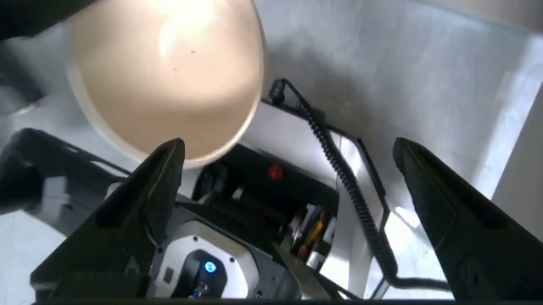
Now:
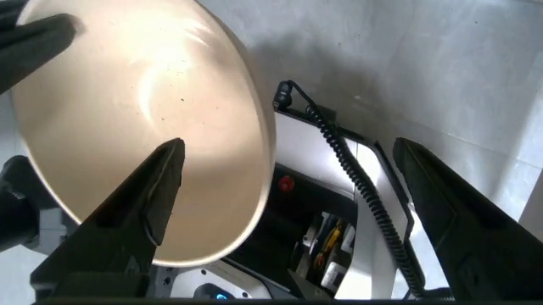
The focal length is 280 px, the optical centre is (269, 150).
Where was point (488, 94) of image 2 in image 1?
[460, 105]
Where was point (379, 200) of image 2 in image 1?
[358, 189]
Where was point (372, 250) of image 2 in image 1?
[350, 237]
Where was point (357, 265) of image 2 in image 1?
[336, 251]
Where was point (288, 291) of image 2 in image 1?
[271, 258]
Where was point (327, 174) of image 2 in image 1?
[313, 165]
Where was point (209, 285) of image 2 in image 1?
[200, 252]
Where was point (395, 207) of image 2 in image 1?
[373, 198]
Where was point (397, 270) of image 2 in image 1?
[373, 257]
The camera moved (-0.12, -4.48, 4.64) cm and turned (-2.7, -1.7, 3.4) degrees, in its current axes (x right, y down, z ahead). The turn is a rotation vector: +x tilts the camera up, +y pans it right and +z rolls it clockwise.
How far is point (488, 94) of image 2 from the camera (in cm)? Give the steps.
Same point in image 1: (460, 105)
Lens distortion: small
Without the rotation = (460, 105) rotated by (2.7, 1.7, -3.4) degrees = (471, 78)
Parallax in x = 471 − 488 = -17 px
Pixels from centre = 471 − 269 = 202 px
Depth = (focal length × move right − pixels from centre × move ahead) / parallax = (280 × (-0.12) − 202 × 4.64) / (-17) = (-33.6 − 937.28) / (-17) = -970.88 / (-17) = 57.1 cm
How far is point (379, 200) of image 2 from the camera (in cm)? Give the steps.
Same point in image 1: (358, 189)
Lens distortion: small
Without the rotation = (358, 189) rotated by (2.7, 1.7, -3.4) degrees = (369, 170)
Parallax in y = 170 − 200 = -30 px
Pixels from centre = 170 − 150 = 20 px
Depth = (focal length × move down − pixels from centre × move ahead) / parallax = (280 × (-4.48) − 20 × 4.64) / (-30) = (-1254.4 − 92.8) / (-30) = -1347.2 / (-30) = 44.9 cm
